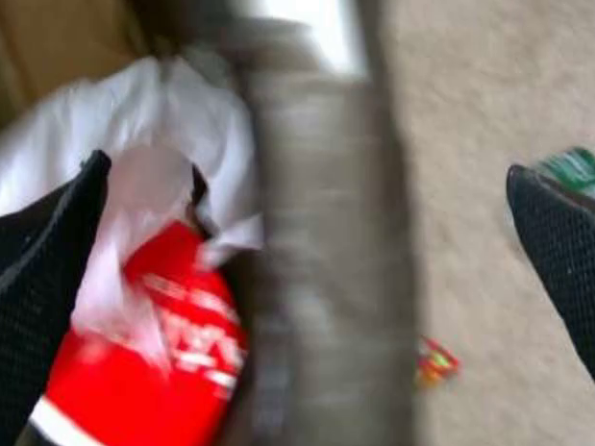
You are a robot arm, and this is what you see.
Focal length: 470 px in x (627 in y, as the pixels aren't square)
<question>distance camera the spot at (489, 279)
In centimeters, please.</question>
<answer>44.3 cm.</answer>
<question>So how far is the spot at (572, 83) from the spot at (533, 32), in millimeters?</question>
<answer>64 mm.</answer>
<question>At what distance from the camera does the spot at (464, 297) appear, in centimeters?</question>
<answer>43.5 cm.</answer>
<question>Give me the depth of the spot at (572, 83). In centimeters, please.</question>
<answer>52.9 cm.</answer>
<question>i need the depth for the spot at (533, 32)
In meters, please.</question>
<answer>0.554 m.</answer>
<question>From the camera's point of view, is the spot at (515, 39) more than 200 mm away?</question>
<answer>Yep.</answer>
